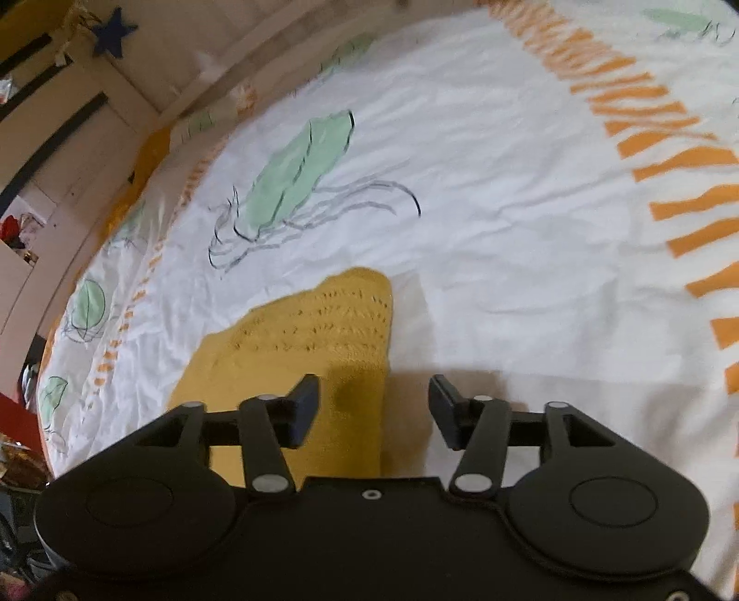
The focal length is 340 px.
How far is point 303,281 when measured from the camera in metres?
0.297

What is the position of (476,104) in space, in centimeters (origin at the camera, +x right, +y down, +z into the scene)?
(10.4, -20.3, 29.8)

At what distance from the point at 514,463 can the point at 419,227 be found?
176mm

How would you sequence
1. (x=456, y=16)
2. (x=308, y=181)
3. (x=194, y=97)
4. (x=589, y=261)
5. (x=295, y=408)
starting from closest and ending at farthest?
(x=295, y=408) < (x=589, y=261) < (x=308, y=181) < (x=456, y=16) < (x=194, y=97)

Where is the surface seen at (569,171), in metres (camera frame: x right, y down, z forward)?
(0.134, -0.091, 0.196)

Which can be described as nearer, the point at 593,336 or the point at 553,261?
the point at 593,336

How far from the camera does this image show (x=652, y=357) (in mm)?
116

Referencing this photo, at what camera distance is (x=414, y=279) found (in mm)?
223

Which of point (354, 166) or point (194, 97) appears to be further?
point (194, 97)

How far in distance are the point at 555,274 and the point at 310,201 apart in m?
0.284

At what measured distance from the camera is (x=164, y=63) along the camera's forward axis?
91.2 centimetres

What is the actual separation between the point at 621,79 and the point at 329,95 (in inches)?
20.93

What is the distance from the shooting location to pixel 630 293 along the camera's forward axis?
13.8 cm

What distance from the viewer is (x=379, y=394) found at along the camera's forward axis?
16.7cm

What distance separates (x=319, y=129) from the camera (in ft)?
1.661

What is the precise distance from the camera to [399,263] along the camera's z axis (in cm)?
23.8

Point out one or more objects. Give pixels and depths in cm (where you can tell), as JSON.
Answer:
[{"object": "dark blue star", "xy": [113, 33]}, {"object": "white sheet", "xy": [508, 230], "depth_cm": 20.4}]
